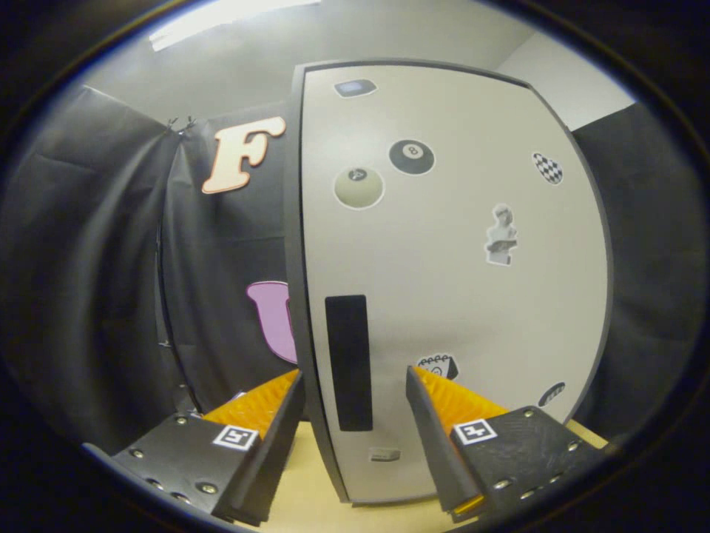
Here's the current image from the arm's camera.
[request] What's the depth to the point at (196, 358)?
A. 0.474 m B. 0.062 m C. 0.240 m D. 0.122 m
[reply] A
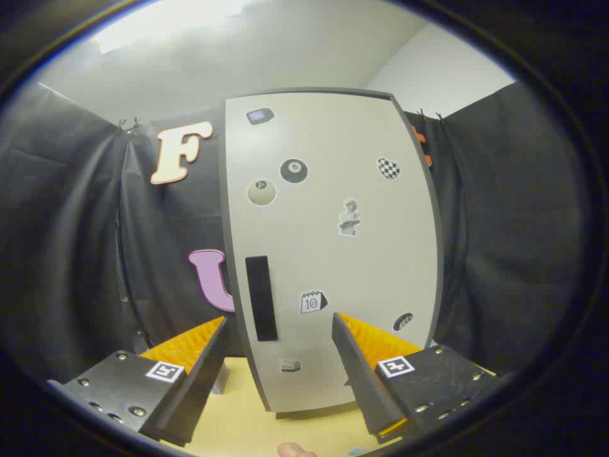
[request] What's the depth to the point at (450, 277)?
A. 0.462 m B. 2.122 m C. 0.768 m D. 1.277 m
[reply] C
